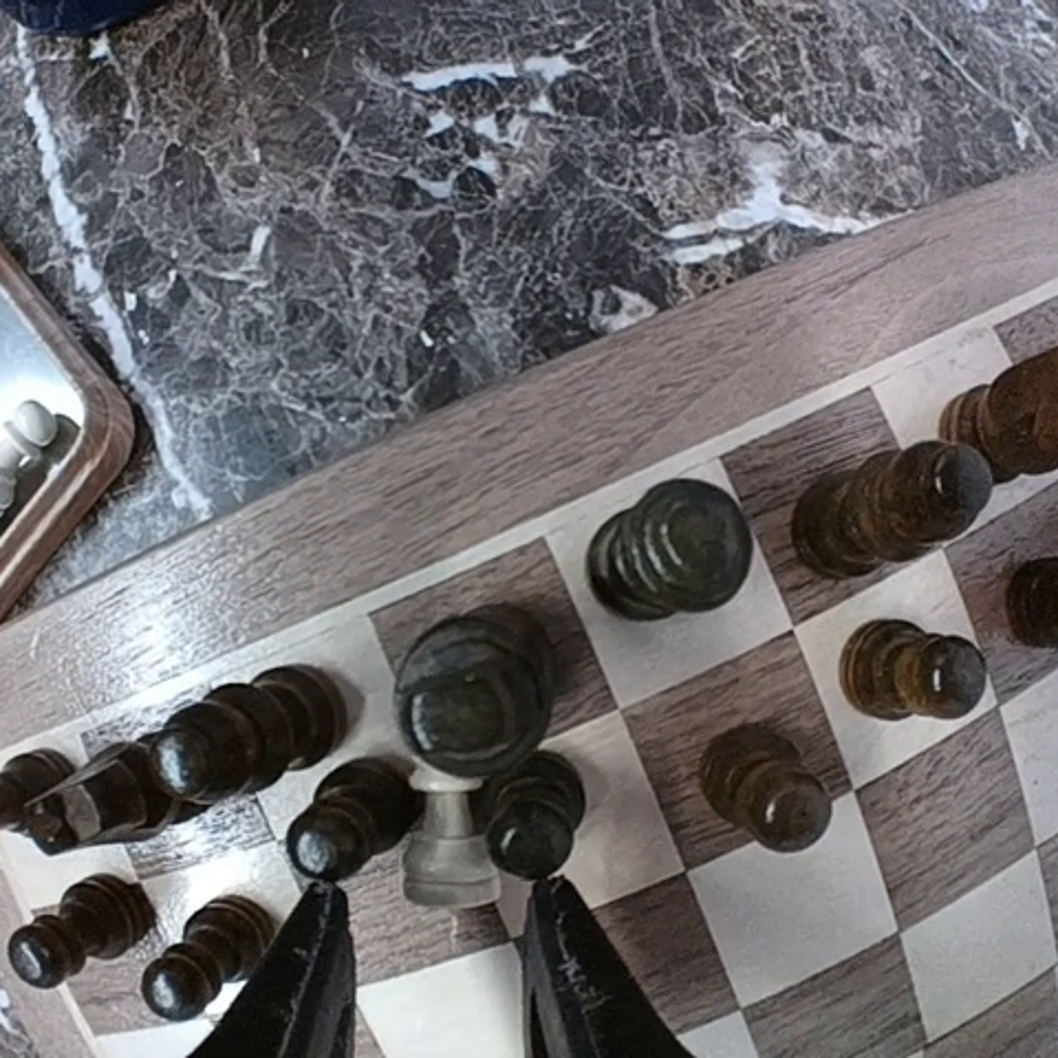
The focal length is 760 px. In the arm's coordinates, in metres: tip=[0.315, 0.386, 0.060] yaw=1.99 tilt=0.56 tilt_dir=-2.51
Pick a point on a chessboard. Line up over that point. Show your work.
Chessboard: at (973, 909)
Spot straight below the gripper: (447, 888)
Offset right in the image ≈ 0.093 m
Offset up in the image ≈ -0.015 m
Image right, in the arm's axes = (cos(yaw), sin(yaw)) = (cos(1.99), sin(1.99)) = (-0.407, 0.913)
Image up, in the arm's axes = (-sin(yaw), cos(yaw)) = (-0.913, -0.407)
Move = offset right × image right + offset up × image up = 0.093 × (-0.407, 0.913) + (-0.015) × (-0.913, -0.407) = (-0.024, 0.091) m
Goal = tip + move = (0.315, 0.386) + (-0.024, 0.091) = (0.291, 0.477) m
Length of the move = √((-0.024)² + 0.091²) = 0.094 m
Lined up before the move (within 0.02 m)? 0.094 ≥ 0.02, so no
